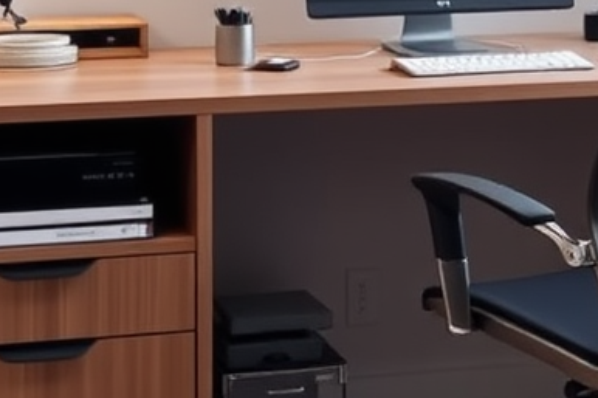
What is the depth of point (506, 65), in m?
3.510
